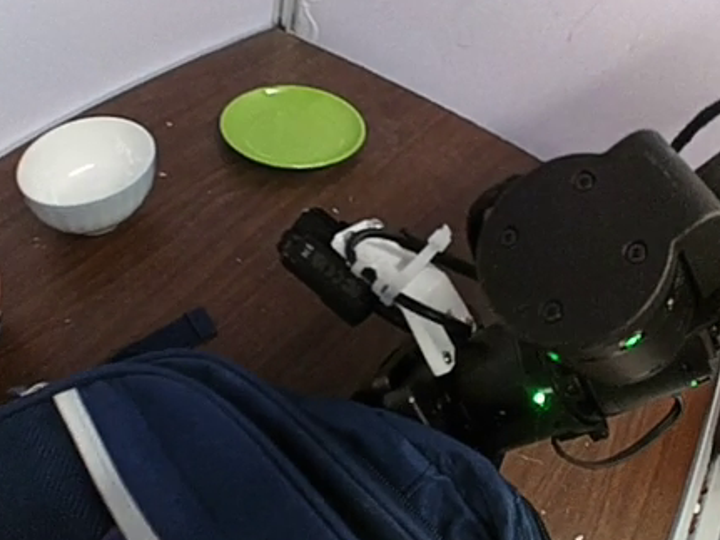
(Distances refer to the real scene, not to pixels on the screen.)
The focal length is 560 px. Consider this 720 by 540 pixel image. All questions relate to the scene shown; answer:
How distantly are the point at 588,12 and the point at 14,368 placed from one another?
66.3 cm

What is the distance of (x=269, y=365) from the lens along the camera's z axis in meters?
0.399

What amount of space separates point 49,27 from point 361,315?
504mm

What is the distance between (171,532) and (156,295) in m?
0.273

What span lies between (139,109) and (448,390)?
0.516 metres

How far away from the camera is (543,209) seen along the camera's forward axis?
149 millimetres

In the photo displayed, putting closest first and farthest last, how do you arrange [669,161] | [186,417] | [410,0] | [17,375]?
[669,161], [186,417], [17,375], [410,0]

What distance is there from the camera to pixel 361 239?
9.71 inches

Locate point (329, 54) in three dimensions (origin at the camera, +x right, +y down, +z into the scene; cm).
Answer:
(-4.3, -29.4, 73.1)

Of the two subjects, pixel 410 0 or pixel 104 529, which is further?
pixel 410 0

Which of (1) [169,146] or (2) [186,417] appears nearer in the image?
(2) [186,417]

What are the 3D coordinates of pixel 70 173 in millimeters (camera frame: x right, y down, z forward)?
(-256, -87, 450)

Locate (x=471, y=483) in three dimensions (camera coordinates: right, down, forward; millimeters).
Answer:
(44, 85, 209)

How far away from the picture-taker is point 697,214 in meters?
0.121

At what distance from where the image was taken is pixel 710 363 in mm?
178

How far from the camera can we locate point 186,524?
7.20 inches

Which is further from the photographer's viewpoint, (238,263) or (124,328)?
(238,263)

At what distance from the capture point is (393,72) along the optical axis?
0.778 metres

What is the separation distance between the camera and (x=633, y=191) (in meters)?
0.133

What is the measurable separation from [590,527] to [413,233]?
29.5 centimetres

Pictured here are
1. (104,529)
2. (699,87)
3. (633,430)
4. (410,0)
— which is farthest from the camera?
(410,0)

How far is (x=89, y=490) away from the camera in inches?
7.29

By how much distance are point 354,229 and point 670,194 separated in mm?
149
